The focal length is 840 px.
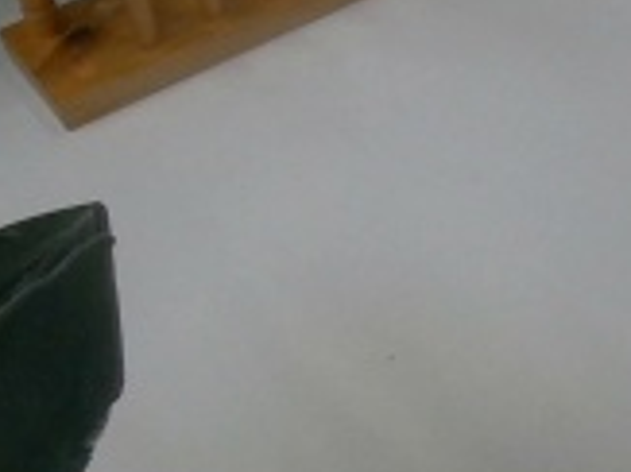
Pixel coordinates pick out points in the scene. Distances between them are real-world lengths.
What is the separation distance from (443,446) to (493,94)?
0.157 meters

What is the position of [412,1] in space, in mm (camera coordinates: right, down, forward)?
(46, -109, 385)

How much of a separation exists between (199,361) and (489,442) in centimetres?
9.1

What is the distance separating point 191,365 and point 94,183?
0.314ft

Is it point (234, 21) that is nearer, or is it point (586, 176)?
point (586, 176)

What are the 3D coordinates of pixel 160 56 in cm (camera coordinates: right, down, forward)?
(-6.2, -7.4, 35.3)

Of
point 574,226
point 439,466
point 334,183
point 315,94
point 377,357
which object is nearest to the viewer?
point 439,466

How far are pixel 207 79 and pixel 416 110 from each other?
3.59 inches

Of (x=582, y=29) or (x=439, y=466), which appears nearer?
(x=439, y=466)

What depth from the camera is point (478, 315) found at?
0.858ft

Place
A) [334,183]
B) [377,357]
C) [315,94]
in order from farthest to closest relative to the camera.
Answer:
1. [315,94]
2. [334,183]
3. [377,357]

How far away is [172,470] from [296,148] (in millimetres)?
132

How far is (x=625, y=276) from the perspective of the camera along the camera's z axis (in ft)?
0.866

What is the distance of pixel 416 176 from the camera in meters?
0.308

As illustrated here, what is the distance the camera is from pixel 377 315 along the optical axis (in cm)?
26.7

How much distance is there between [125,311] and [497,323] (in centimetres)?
11.9

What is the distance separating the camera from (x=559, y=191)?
0.292 metres

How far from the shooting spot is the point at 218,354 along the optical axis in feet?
0.872

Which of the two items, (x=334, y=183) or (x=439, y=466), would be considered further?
(x=334, y=183)

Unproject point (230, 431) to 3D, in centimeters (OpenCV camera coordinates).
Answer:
(-2.3, 5.5, 24.7)

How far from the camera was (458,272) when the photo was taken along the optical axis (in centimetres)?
27.4

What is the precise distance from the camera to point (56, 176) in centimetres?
33.2

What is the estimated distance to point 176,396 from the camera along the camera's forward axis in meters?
0.258
